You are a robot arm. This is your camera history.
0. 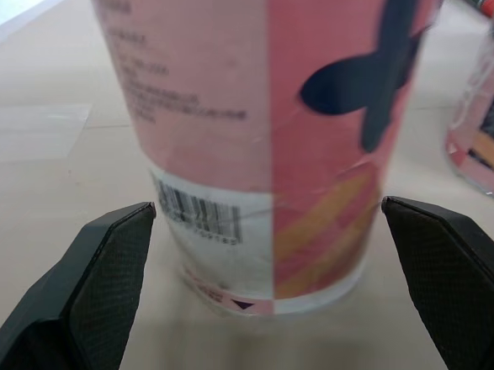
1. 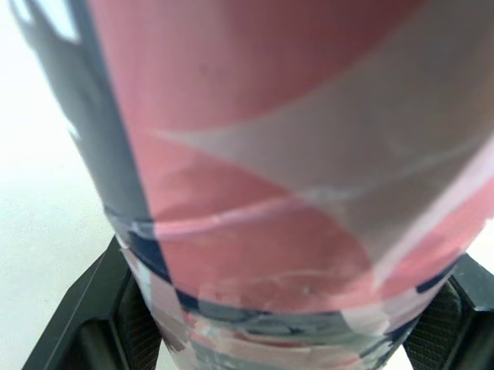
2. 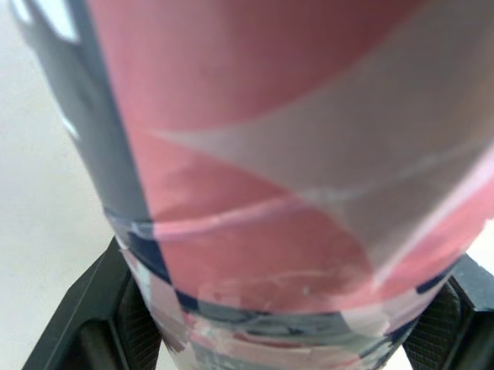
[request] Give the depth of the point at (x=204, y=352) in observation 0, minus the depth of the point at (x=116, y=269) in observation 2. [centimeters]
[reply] 2.1 cm
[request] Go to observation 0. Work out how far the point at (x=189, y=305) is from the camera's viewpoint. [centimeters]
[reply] 9.9 cm
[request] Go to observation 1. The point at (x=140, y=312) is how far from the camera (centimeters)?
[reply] 6.8 cm
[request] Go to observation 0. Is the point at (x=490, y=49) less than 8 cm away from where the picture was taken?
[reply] no
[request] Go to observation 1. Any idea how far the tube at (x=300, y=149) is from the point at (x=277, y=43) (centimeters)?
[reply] 1.3 cm
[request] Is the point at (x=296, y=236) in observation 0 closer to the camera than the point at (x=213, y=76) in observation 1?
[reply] no
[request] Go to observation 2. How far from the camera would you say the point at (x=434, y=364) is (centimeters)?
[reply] 6.7 cm
